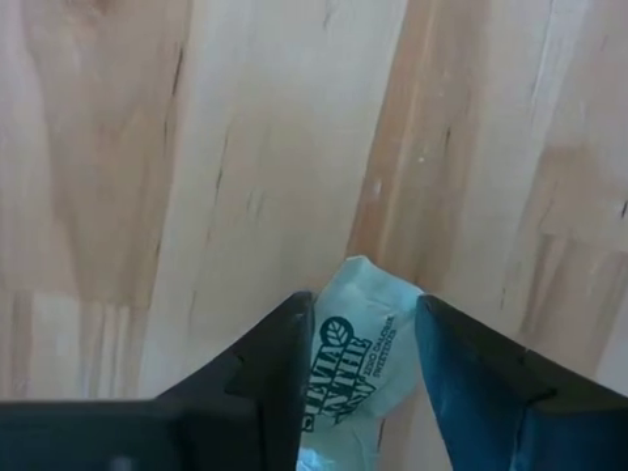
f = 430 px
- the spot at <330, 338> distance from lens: 93 mm
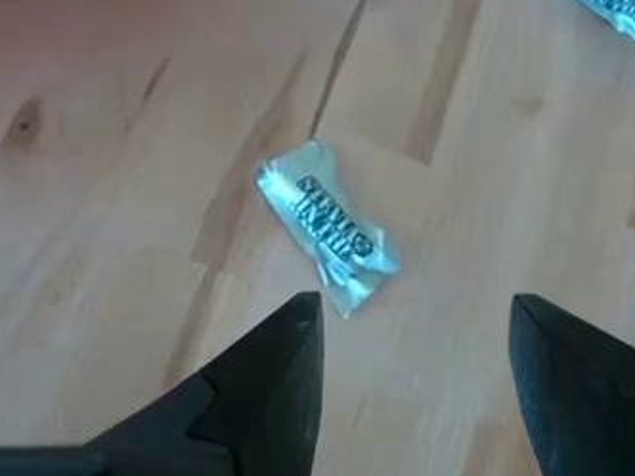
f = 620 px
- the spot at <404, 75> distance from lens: 230 mm
